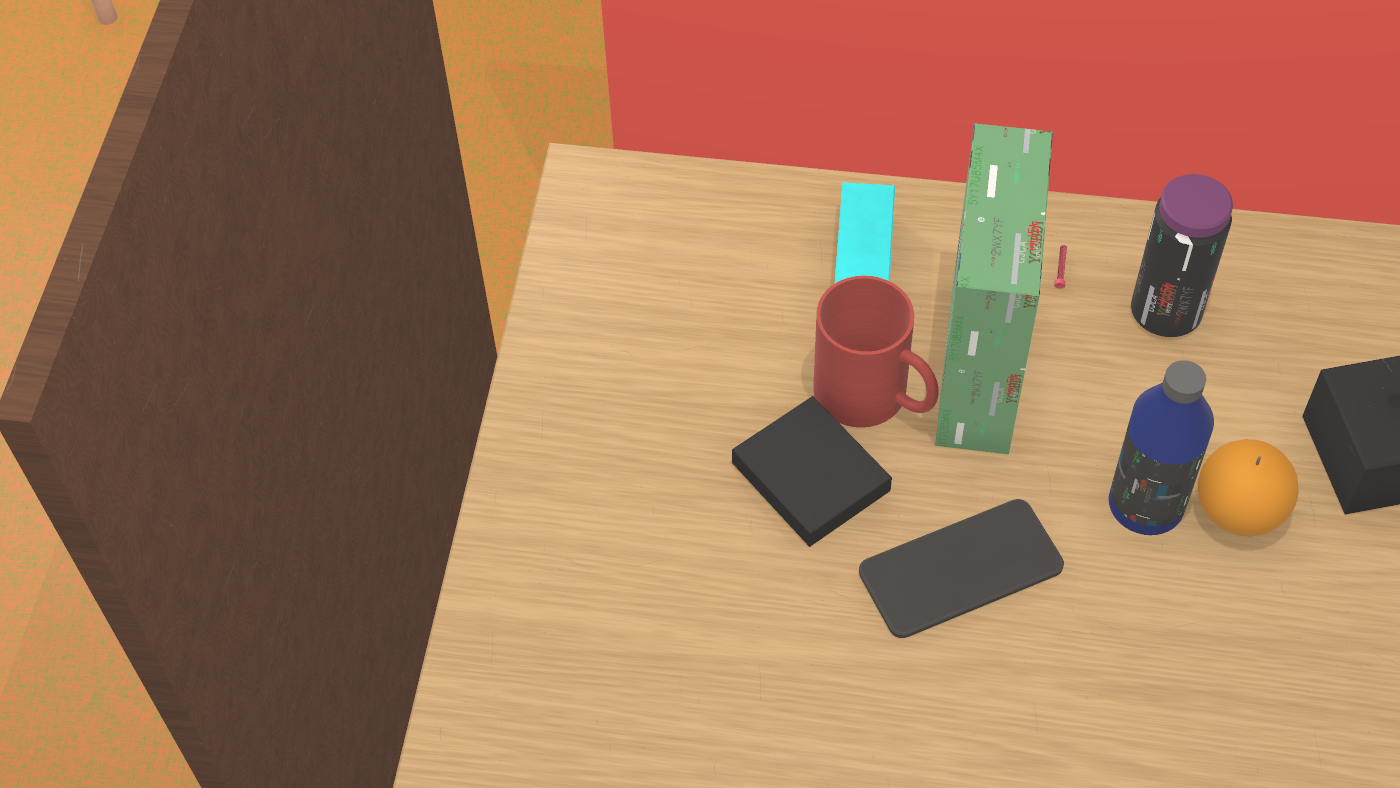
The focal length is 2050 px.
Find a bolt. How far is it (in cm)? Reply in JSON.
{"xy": [1061, 268], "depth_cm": 179.1}
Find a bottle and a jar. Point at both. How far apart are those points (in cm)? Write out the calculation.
Bottle: pixel (1162, 452), depth ≈ 155.0 cm
Jar: pixel (1182, 255), depth ≈ 165.8 cm
Difference across the image ≈ 16.1 cm
Depth difference = 165.8 - 155.0 = 10.8 cm
Total distance = √(difference across the image² + depth difference²) = √(16.1² + 10.8²) = 19.4 cm
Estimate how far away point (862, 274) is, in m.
1.746
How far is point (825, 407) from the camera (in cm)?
171.3
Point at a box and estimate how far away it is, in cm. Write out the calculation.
Pixel: (811, 470)
Edges: (769, 424), (853, 515)
Size in pixels = √((853 - 769)² + (515 - 424)²) = 124 px
True size ≈ 10.6 cm
Distance from the camera = focal length × true size / size in pixels = 2050 × 10.6 / 124 = 175.2 cm
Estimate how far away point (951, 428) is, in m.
1.675
